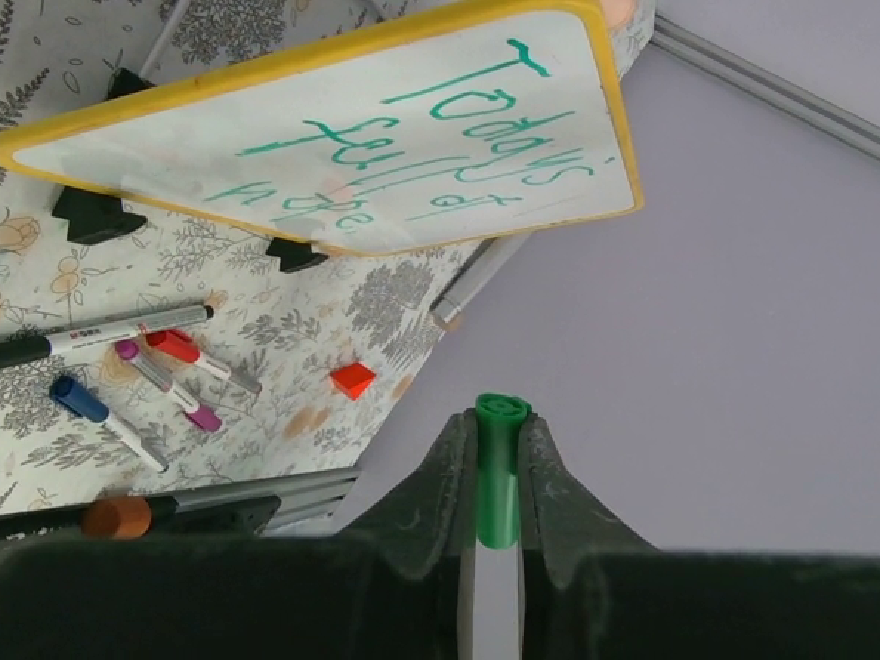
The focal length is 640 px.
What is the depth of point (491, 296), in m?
0.873
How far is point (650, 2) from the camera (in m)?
0.772
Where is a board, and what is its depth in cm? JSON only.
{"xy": [419, 133], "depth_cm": 24.4}
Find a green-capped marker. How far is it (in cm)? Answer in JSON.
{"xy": [502, 412], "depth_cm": 11.5}
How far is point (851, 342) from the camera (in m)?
0.786
